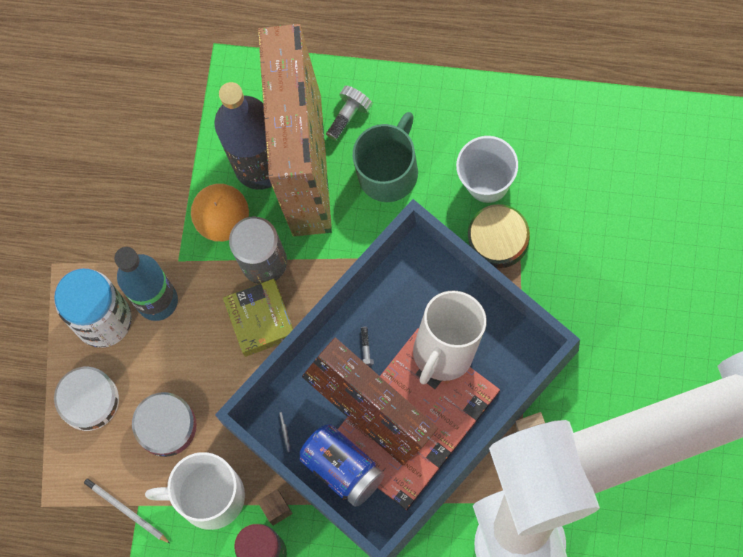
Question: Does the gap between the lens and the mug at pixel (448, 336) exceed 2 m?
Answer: yes

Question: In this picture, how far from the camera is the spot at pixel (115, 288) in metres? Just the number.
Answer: 2.78

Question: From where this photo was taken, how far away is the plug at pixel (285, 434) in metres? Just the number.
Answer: 2.82

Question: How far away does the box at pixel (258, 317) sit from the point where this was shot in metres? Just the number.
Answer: 2.84

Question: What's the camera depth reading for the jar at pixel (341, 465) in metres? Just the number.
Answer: 2.73

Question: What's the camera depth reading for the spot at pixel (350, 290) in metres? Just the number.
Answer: 2.84

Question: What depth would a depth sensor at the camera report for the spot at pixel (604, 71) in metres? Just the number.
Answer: 3.83

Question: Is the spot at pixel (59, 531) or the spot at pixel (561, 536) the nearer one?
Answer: spot at pixel (561, 536)

